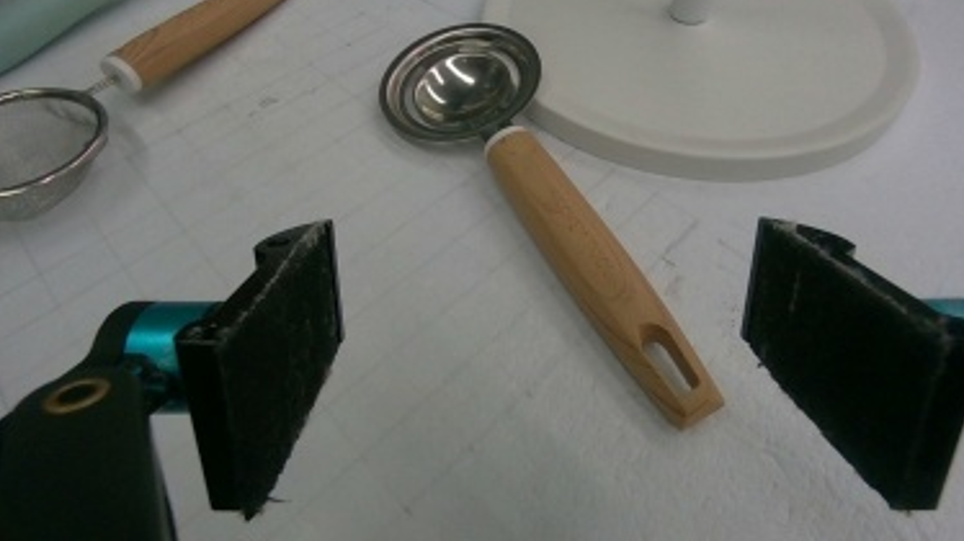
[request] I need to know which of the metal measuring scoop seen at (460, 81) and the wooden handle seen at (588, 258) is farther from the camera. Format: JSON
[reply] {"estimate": "metal measuring scoop"}
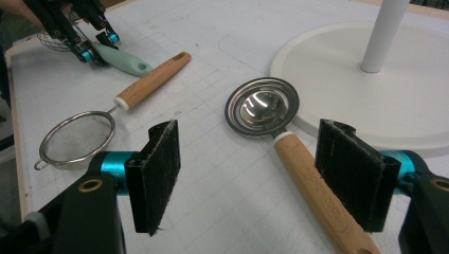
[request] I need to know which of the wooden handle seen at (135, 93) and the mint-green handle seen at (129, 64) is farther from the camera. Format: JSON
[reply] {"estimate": "mint-green handle"}
